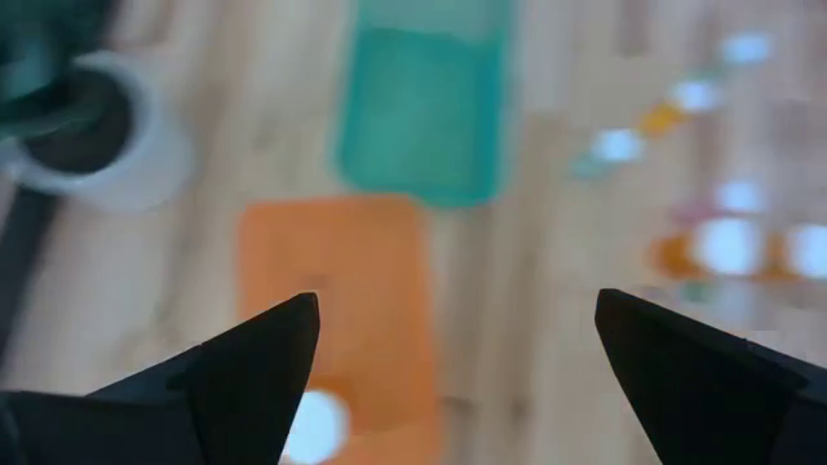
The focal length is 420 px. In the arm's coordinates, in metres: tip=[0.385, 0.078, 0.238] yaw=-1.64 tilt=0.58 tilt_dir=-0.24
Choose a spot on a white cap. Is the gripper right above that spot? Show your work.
White cap: at (728, 247)
Where the gripper would land: (397, 323)
Error right in the image ≈ 0.250 m
Error up in the image ≈ 0.056 m
Image right, in the arm's axes = (cos(yaw), sin(yaw)) = (cos(-1.64), sin(-1.64)) = (-0.069, -0.998)
Image up, in the arm's axes = (-sin(yaw), cos(yaw)) = (0.998, -0.069)
Move = error right · image right + error up · image up = 0.250 · (-0.069, -0.998) + 0.056 · (0.998, -0.069) = (0.039, -0.253) m
Goal = tip + move = (0.385, 0.078) + (0.039, -0.253) = (0.424, -0.175) m
Distance to move = √(0.039² + (-0.253)²) = 0.256 m
Lined up (within 0.02 m)? 0.256 ≥ 0.02, so no
